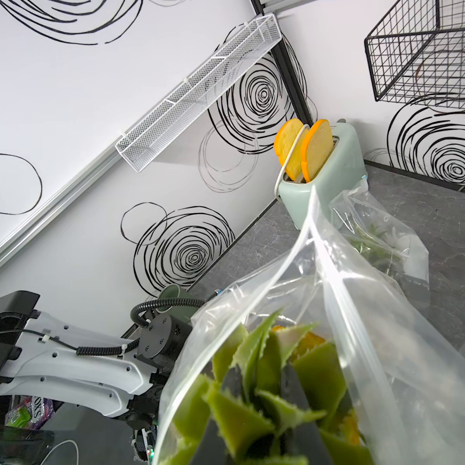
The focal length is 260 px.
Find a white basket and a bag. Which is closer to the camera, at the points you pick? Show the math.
White basket: at (195, 94), depth ≈ 60.3 cm
Bag: at (389, 244), depth ≈ 42.0 cm
Compare the depths: 42.0 < 60.3
Closer to the camera: bag
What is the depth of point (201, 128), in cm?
69.6
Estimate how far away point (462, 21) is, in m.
0.369
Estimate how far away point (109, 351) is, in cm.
35.4
